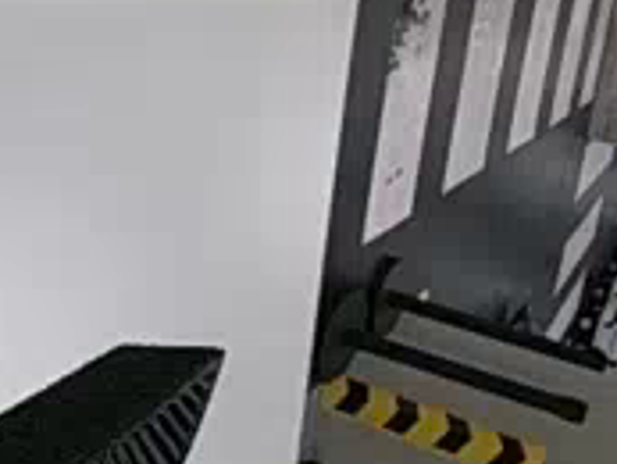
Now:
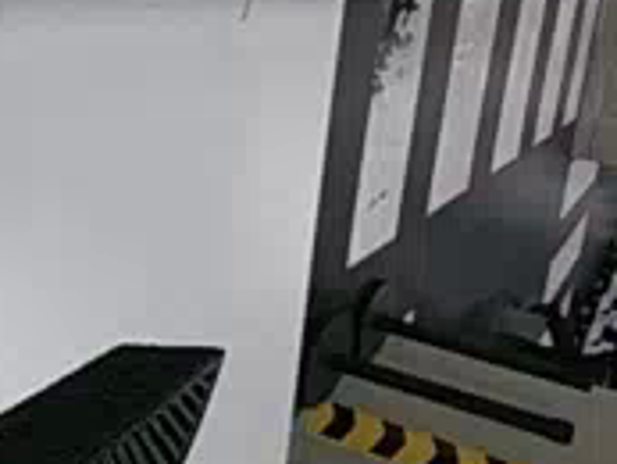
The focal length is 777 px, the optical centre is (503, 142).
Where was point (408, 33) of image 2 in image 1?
[425, 11]
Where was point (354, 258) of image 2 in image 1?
[369, 235]
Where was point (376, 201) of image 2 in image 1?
[392, 178]
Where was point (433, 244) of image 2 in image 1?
[448, 222]
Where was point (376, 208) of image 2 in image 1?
[391, 185]
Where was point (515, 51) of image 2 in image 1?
[532, 30]
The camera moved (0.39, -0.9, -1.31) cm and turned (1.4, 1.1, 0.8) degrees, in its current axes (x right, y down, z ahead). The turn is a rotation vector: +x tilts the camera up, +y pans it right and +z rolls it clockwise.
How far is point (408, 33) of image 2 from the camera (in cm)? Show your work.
Match in image 1: (425, 11)
Lens distortion: small
Corrected for the turn = (425, 11) rotated by (-1.4, -1.1, -0.8) degrees = (409, 31)
Disparity in y = 31 - 33 = -2 px, too small to triangulate
Estimated depth ≈ 275.0 cm
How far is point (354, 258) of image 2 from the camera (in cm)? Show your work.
Match in image 1: (369, 235)
Lens distortion: small
Corrected for the turn = (369, 235) rotated by (-1.4, -1.1, -0.8) degrees = (355, 257)
Disparity in x = 355 - 354 = 1 px, too small to triangulate
Estimated depth ≈ 275.9 cm
